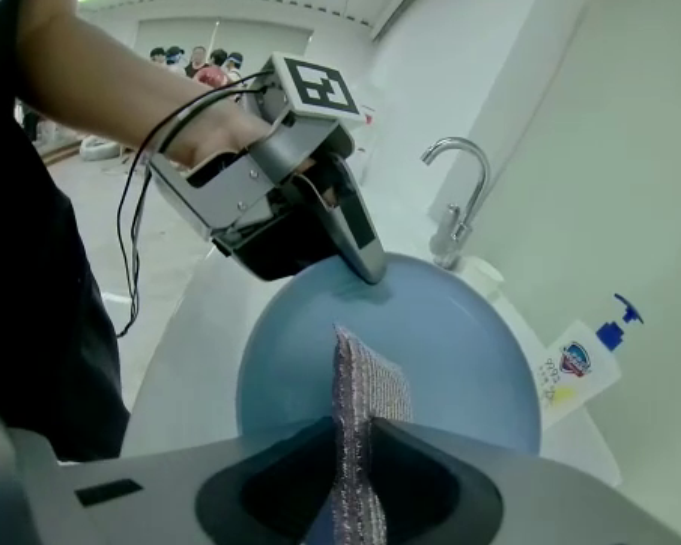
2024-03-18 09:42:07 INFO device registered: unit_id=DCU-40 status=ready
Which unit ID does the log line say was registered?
The registered unit ID is DCU-40.
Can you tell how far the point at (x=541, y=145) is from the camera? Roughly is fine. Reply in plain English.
The point at (x=541, y=145) lies at roughly 0.46 m from the camera.
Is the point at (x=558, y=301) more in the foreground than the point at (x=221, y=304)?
no
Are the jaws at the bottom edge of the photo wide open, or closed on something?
They are closed on a striped, textured pad.
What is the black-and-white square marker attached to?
It is on top of the gripper device worn on the person's hand.
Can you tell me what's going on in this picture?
At a white counter with a tap, one hand-held gripper holds a blue plate while another, at the bottom of the view, holds a striped scrubbing pad against it, with a soap bottle to the right and people in the background.
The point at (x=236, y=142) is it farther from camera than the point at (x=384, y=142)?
no
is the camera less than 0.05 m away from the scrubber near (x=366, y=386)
no
